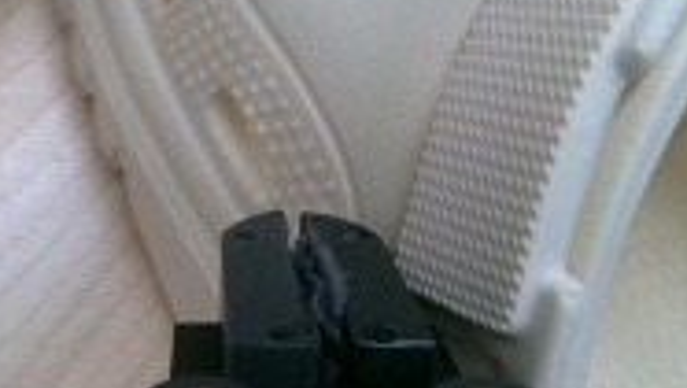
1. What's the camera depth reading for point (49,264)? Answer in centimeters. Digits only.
13.8
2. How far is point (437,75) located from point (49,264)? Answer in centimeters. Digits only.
7.6
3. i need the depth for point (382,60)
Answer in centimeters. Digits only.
11.1
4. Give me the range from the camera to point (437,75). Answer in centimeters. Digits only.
10.7
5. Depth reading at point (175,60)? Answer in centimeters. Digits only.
12.5
